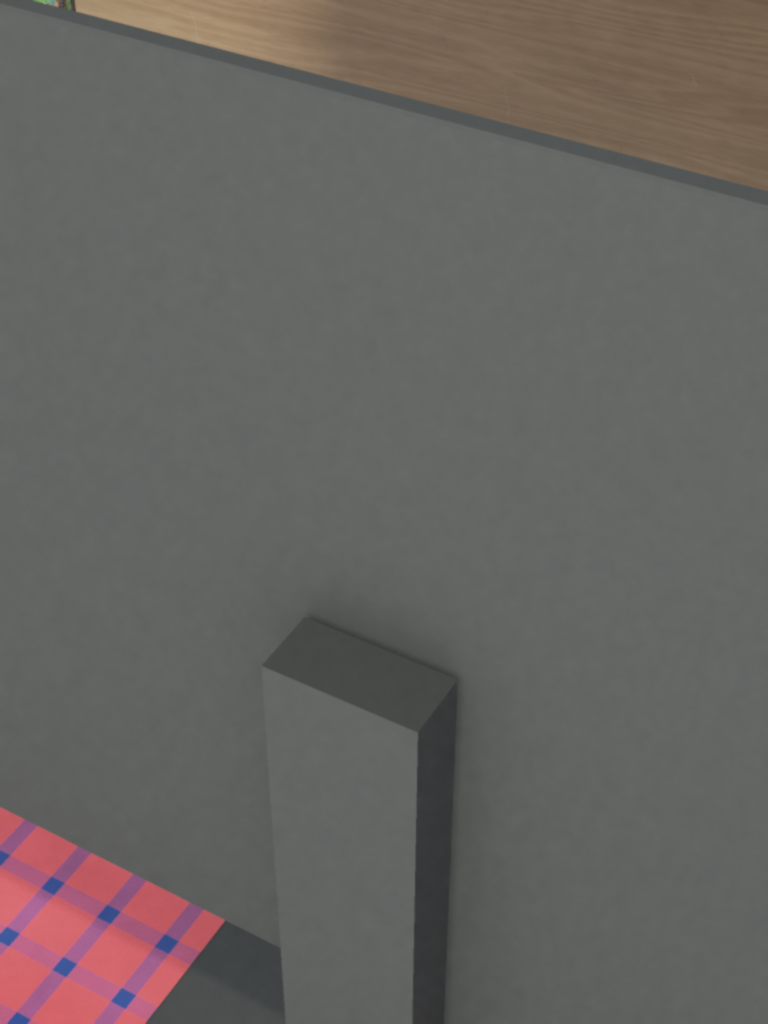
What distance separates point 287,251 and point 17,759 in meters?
0.319

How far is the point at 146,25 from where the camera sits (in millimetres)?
1252

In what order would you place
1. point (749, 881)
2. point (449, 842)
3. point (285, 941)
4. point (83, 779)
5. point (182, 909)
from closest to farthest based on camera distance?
point (749, 881) → point (449, 842) → point (285, 941) → point (83, 779) → point (182, 909)

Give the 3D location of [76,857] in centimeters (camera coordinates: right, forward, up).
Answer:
(-14.9, 80.0, -16.7)

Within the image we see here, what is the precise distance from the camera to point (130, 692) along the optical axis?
605 mm

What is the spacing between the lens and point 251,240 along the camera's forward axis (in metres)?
0.444

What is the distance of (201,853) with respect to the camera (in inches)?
25.43

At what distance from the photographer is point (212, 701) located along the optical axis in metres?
0.581

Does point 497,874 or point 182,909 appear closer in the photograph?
point 497,874

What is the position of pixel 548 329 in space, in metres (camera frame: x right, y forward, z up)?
(0.041, 0.410, 0.045)

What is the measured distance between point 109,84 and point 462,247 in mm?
108

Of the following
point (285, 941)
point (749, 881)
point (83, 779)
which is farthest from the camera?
point (83, 779)

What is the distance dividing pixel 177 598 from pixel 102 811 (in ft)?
0.494

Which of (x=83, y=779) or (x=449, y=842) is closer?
(x=449, y=842)

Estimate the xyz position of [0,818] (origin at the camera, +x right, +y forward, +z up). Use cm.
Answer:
(-19.0, 81.8, -15.2)

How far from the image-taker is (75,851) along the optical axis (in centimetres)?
80.2

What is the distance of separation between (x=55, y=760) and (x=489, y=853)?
0.203m

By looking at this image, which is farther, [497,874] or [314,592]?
[497,874]

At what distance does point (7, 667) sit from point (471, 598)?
236mm

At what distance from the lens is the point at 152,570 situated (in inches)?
21.83

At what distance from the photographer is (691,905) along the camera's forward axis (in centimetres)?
51.0

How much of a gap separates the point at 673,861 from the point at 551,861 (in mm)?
47

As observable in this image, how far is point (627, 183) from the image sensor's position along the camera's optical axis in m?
0.375
